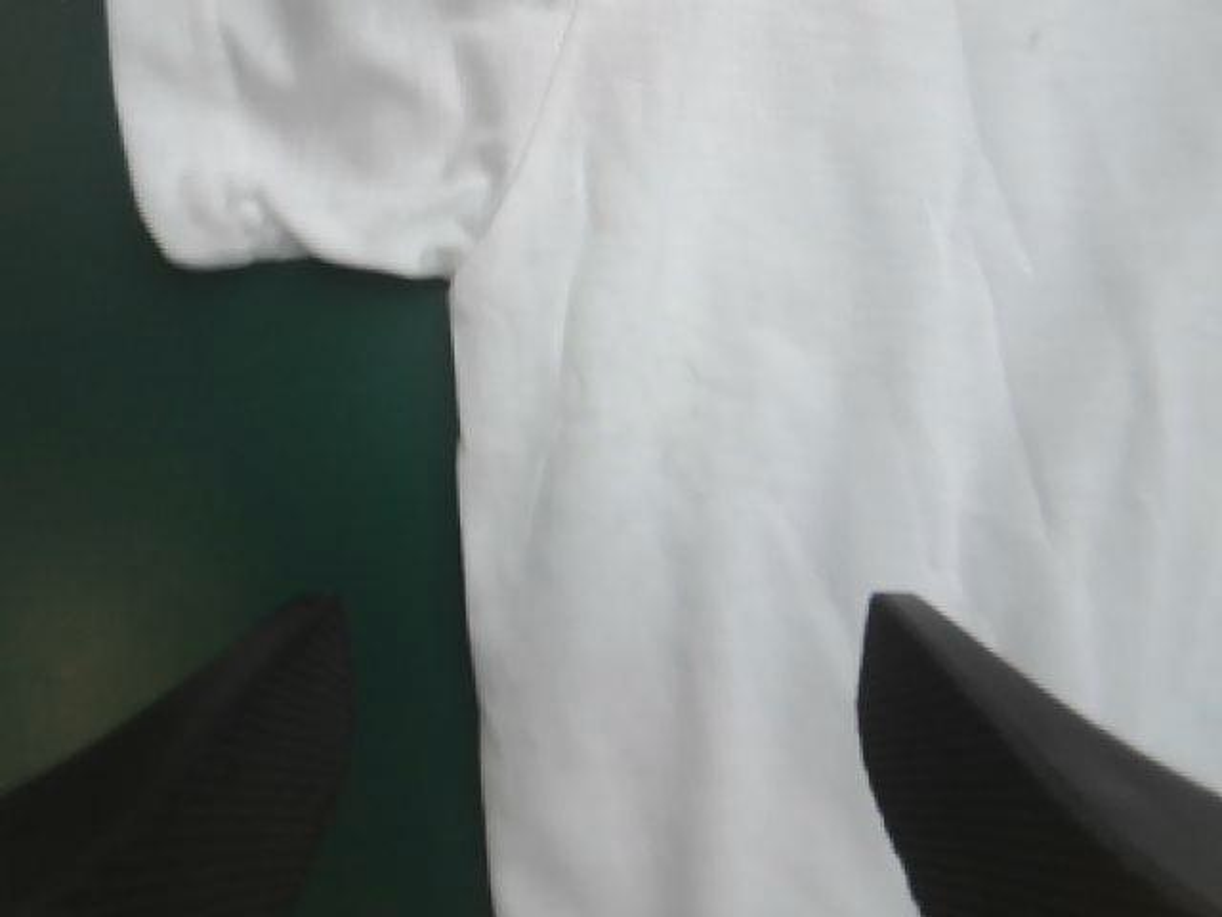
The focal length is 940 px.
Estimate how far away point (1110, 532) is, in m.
0.208
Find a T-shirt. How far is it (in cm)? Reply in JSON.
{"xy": [837, 287], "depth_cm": 20.8}
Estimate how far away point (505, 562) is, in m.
0.192
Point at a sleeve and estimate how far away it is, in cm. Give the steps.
Position in the image: (350, 132)
Endpoints: (125, 138), (527, 138)
Span in pixels = 527 - 125 = 402 px
True span ≈ 8.2 cm
Depth = focal length · true span / span in pixels = 940 · 8.2 / 402 = 19.2 cm
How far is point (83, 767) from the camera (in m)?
0.078
